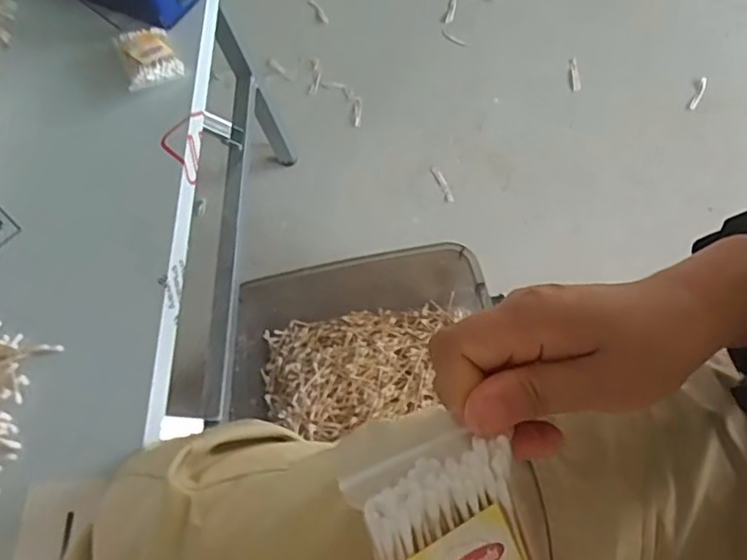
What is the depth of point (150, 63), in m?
0.674
